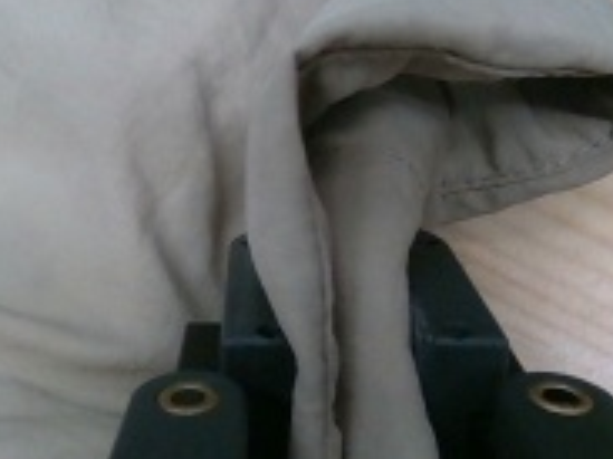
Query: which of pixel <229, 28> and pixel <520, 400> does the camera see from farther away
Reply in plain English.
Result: Looks like pixel <229, 28>.
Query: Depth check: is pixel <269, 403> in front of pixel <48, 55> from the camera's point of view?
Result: Yes
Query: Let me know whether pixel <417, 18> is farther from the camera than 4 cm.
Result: Yes
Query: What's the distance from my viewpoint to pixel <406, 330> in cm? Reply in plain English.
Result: 8.0 cm, roughly.
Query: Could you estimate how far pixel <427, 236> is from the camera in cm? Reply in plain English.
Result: The depth is 9.5 cm.
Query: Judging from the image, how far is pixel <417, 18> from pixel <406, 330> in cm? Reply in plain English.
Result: About 3.4 cm apart.
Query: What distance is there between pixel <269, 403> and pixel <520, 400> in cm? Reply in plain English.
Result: It comes to 2.5 cm.
